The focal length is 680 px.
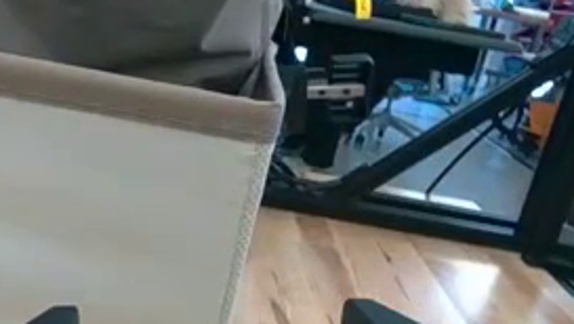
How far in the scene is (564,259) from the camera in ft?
2.621

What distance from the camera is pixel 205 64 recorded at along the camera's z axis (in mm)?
193

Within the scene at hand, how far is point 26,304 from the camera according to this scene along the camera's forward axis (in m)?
0.175

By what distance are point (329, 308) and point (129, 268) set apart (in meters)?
0.376

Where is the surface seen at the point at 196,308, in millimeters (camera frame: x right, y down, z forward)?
(-24, 39, 179)

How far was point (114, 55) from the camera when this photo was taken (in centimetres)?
18.9

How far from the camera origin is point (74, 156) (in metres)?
0.164

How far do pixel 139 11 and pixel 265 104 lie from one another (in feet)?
0.159

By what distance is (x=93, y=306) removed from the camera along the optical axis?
177 mm

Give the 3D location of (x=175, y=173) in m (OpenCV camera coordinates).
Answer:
(-0.028, 0.003, 0.167)

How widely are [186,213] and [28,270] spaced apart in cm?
4.6

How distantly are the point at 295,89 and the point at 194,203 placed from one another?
396mm

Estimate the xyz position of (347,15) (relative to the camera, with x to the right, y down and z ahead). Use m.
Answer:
(0.099, -0.257, 1.273)

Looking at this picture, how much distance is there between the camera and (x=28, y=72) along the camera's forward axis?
0.516 ft

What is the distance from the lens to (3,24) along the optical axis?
180 millimetres

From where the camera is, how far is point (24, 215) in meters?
0.167
